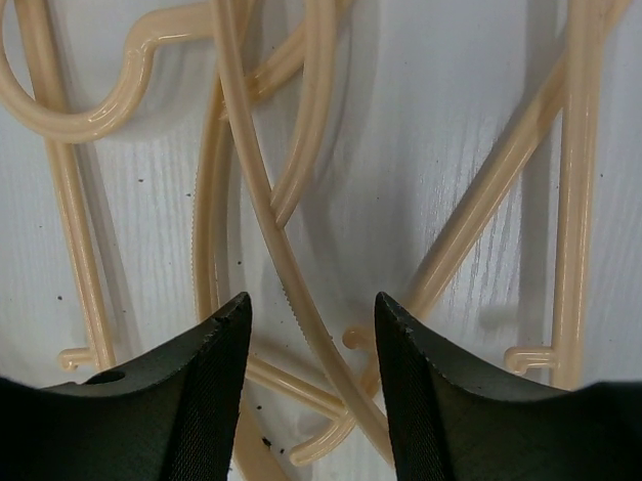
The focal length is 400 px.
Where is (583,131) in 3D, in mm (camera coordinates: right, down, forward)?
(85, -35, 129)

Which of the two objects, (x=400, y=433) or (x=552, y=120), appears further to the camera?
(x=552, y=120)

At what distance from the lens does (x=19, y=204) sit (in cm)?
16.8

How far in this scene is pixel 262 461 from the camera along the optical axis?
0.17 meters

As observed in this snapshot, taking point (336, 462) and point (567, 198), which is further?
point (336, 462)

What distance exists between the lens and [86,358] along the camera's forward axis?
175mm

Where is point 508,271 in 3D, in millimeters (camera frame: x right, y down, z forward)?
(69, 11, 146)

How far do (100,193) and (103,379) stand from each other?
0.11m

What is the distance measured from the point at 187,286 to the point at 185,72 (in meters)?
0.08

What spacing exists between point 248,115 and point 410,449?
110 mm

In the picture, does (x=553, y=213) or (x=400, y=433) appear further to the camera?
(x=553, y=213)

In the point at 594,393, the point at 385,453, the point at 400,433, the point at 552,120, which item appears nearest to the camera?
the point at 594,393

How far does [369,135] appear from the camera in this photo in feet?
0.47

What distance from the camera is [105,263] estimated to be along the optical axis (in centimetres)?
16.8

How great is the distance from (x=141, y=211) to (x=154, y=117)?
3.7 cm

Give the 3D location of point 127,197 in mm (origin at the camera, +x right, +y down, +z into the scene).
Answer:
(-78, -17, 161)

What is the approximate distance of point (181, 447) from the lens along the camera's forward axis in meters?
0.07

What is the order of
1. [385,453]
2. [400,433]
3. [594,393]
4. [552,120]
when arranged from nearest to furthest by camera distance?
[594,393], [400,433], [552,120], [385,453]

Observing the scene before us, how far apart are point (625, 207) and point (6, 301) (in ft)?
0.83

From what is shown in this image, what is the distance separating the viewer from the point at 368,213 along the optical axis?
5.85 inches

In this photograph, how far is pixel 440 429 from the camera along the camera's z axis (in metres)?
0.07

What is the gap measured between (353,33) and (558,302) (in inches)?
4.64

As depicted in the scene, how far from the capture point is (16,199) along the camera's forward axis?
16.8 cm
